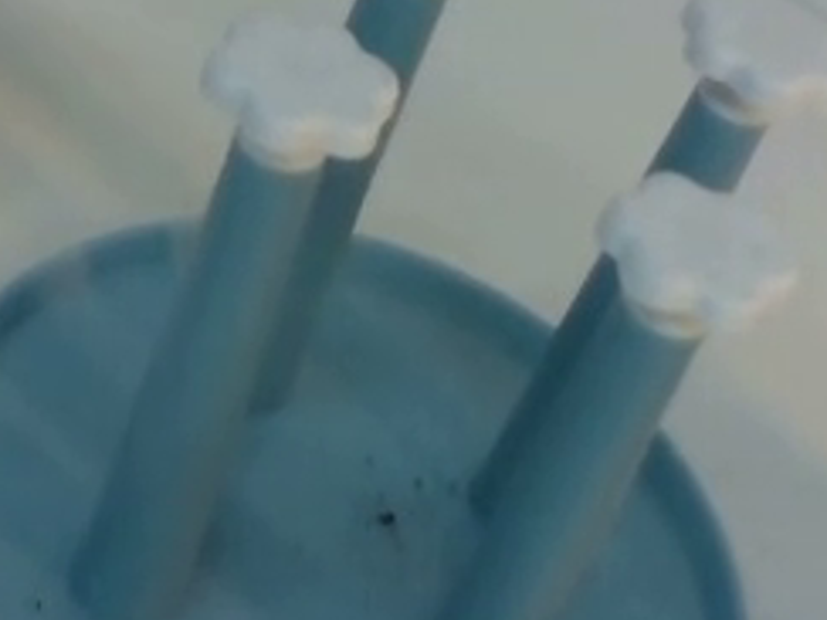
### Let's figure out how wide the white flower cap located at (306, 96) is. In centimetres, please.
2.9 centimetres.

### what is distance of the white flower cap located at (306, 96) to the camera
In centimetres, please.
32.6 centimetres.

